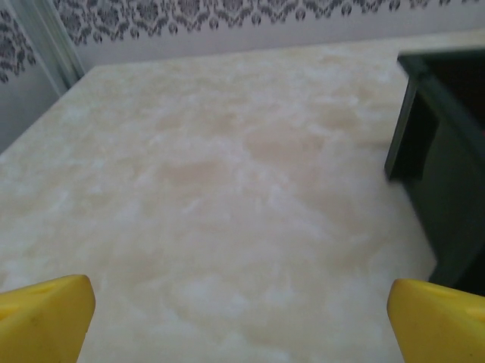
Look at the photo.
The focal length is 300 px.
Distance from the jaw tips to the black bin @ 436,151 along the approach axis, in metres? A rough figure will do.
0.08 m

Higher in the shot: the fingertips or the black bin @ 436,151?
the black bin @ 436,151

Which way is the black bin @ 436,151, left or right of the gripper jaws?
right

